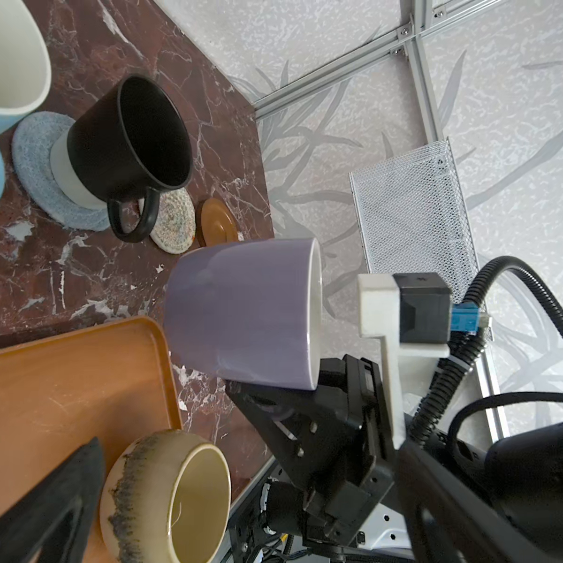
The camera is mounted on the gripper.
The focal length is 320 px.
Question: How wide is the lavender cup @ (244, 290) from the gripper's point of view?
1: 7.3cm 2: 10.7cm
Answer: 2

Question: Say the depth of the lavender cup @ (244, 290).
1: 31.7cm 2: 17.6cm
Answer: 2

Question: Distance from the grey-blue coaster @ (44, 125) to the black cup @ (116, 132)?
1: 20.6cm 2: 10.8cm
Answer: 2

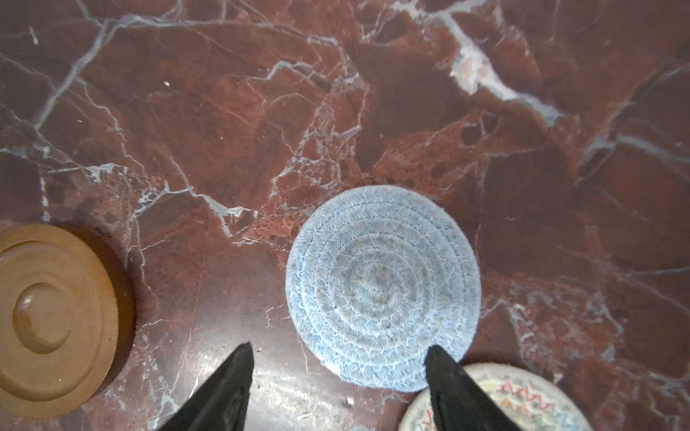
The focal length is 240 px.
Question: How wide is the grey-blue coaster @ (384, 289) from the gripper's point of view?
1: 10.6cm 2: 3.0cm 3: 4.6cm 4: 7.0cm
Answer: 1

Question: Say the depth of the brown coaster @ (65, 298).
1: 14.9cm 2: 4.6cm 3: 8.3cm 4: 26.8cm
Answer: 1

Question: Distance from the brown coaster @ (65, 298) to the grey-blue coaster @ (384, 289)?
1: 38.7cm 2: 19.3cm 3: 9.7cm 4: 4.8cm
Answer: 2

